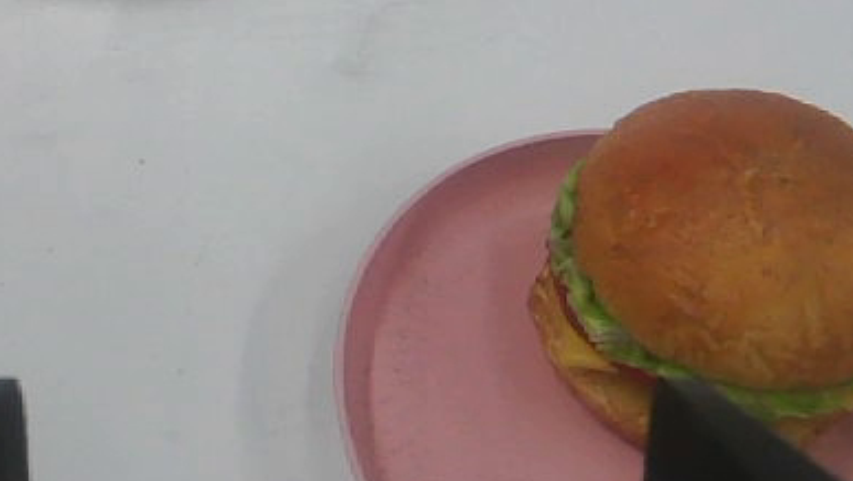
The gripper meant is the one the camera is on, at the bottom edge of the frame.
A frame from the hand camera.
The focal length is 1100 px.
[INFO] sideways and up-down end effector shift to the plate near (472, 453): 5.0 cm right and 15.2 cm down
[INFO] gripper advance to level with the plate near (472, 453): 21.2 cm
[INFO] the burger near (737, 259) L/R of the jaws: right
